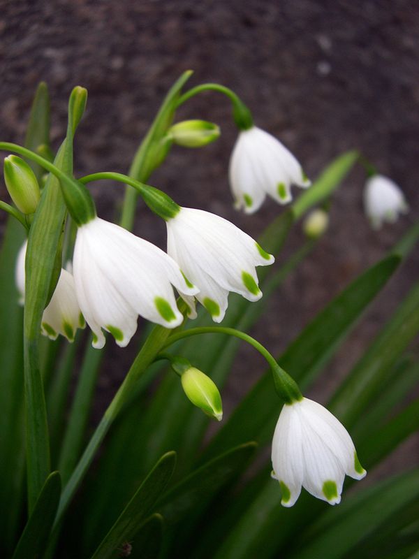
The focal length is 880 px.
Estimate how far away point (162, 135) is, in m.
0.165
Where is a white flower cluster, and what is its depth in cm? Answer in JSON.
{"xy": [150, 274], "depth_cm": 11.6}
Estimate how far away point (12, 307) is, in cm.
18.0
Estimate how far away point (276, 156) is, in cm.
16.9
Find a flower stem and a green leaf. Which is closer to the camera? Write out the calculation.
Flower stem: at (278, 372), depth ≈ 13.0 cm
Green leaf: at (303, 358), depth ≈ 17.8 cm
Compare the depths: 13.0 < 17.8
Closer: flower stem
